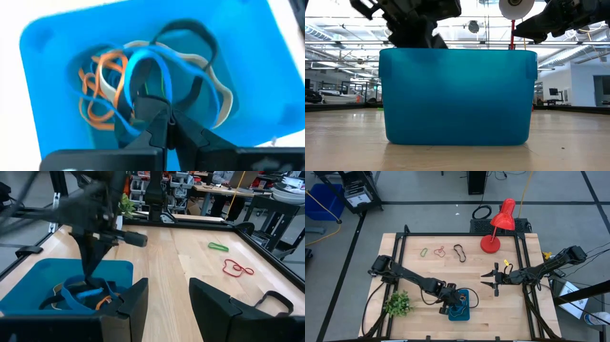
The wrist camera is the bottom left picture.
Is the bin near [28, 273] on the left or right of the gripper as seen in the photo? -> left
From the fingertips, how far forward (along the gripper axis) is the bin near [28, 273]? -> 5.7 in
